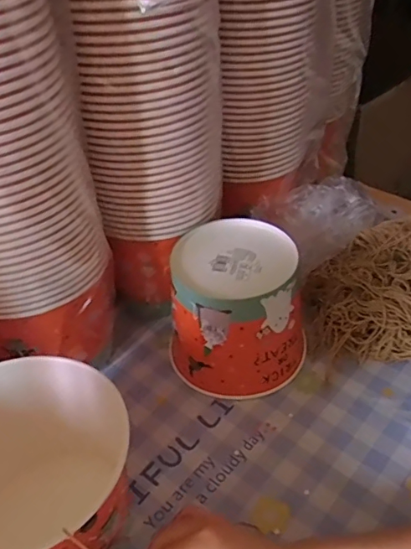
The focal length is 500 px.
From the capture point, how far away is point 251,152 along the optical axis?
0.60 m

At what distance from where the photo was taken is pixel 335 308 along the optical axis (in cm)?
57.3

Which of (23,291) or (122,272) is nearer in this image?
(23,291)

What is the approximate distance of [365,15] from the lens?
0.67m

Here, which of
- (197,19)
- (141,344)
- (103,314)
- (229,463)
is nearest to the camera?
(197,19)

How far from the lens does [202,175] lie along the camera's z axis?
1.713 ft

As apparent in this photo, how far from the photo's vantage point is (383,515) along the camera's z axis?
1.408 ft

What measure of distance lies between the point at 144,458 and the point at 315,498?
17.1cm

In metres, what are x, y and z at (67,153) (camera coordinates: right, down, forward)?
(-0.110, -0.096, 0.414)

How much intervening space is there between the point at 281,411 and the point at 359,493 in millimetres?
114

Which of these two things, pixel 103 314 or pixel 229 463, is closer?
pixel 229 463

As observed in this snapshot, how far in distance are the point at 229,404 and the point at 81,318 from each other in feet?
0.59

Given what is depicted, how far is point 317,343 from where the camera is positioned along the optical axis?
584 mm

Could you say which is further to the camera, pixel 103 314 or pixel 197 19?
pixel 103 314

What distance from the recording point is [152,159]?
0.48 metres

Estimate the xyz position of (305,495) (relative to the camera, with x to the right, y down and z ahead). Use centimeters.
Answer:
(9.3, 20.7, 44.8)

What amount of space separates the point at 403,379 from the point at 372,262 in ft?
0.47

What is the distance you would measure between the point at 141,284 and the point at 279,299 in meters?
0.18

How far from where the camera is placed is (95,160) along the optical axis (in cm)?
48.6

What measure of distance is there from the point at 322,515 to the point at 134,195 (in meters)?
0.35

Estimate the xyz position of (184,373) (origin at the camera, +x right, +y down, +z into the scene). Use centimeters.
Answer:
(-2.4, 11.2, 55.7)

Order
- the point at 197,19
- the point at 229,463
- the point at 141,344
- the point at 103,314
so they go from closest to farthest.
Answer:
the point at 197,19
the point at 229,463
the point at 103,314
the point at 141,344

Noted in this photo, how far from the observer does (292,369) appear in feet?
1.78
